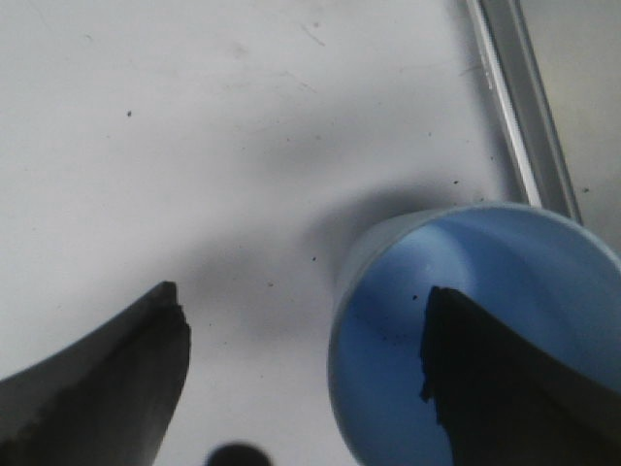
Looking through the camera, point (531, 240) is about 15cm away.
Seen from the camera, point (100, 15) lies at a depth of 18cm.
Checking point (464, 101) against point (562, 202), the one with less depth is point (562, 202).
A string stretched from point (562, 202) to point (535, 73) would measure 4cm.
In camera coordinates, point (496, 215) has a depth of 15cm.
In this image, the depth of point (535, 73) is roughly 16cm.
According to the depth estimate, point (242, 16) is 19cm from the camera.
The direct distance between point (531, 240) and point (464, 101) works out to 7cm.
